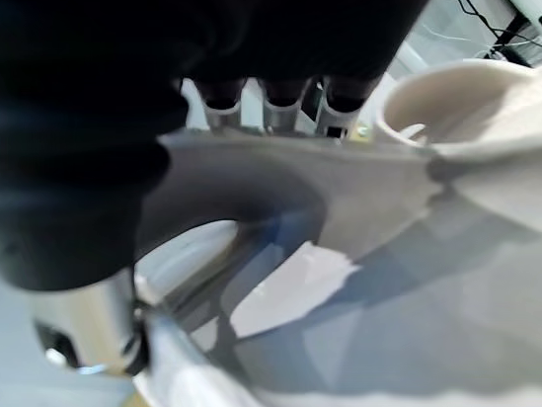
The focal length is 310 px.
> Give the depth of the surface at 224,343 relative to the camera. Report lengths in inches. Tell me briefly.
Around 5.3 inches.
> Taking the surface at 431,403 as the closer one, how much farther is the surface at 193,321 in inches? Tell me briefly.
Close to 1.0 inches.
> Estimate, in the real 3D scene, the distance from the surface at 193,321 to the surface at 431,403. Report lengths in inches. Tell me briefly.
Just about 4.0 inches.
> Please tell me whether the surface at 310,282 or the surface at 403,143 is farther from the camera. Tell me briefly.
I'd go with the surface at 403,143.
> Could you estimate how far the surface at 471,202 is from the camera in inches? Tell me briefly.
It's about 6.7 inches away.
